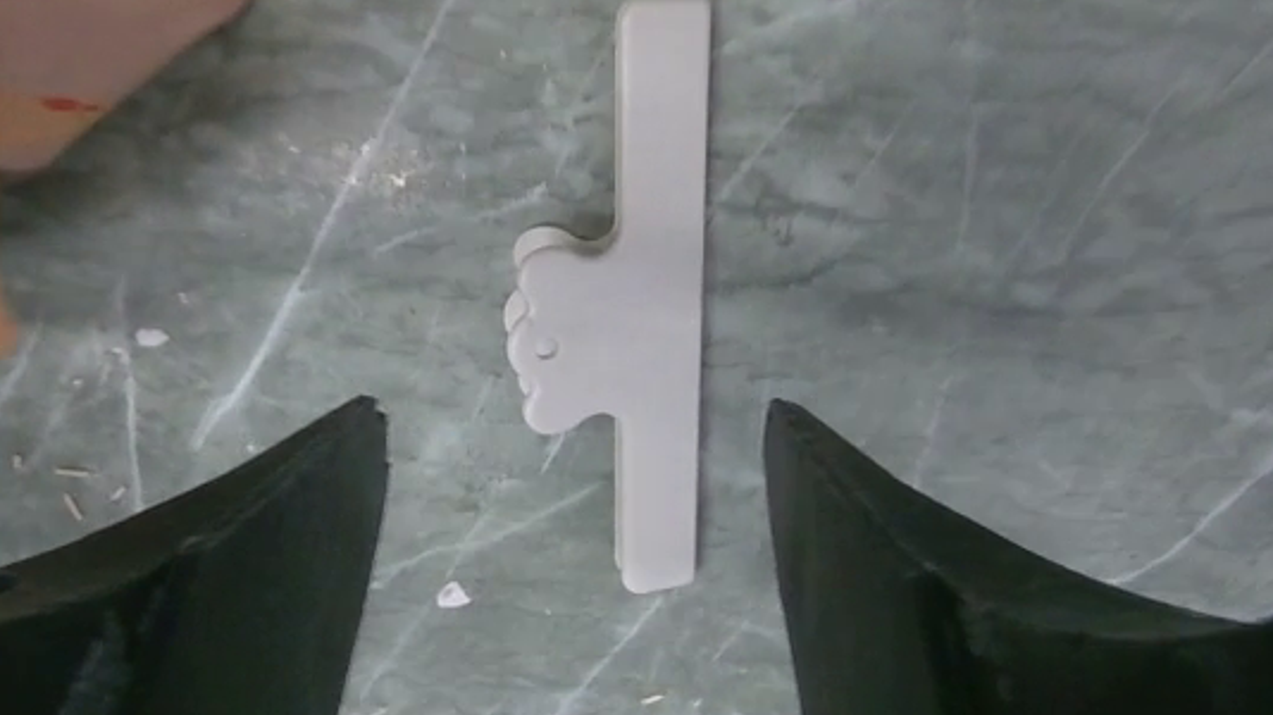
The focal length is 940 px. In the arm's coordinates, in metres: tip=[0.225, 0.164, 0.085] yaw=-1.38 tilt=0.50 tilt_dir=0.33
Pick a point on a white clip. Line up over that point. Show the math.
White clip: at (601, 313)
Going straight down, the gripper lands at: (609, 264)
Gap right in the picture ≈ -0.001 m
Gap up in the picture ≈ -0.011 m
Picture right, in the arm's axes = (cos(yaw), sin(yaw)) = (cos(-1.38), sin(-1.38)) = (0.190, -0.982)
Picture up, in the arm's axes = (-sin(yaw), cos(yaw)) = (0.982, 0.190)
Move = gap right × picture right + gap up × picture up = -0.001 × (0.190, -0.982) + (-0.011) × (0.982, 0.190) = (-0.011, -0.001) m
Target = tip + move = (0.225, 0.164) + (-0.011, -0.001) = (0.214, 0.163) m
Distance to move = √((-0.011)² + (-0.001)²) = 0.011 m
Lined up before the move (within 0.02 m)? 0.011 < 0.02, so yes
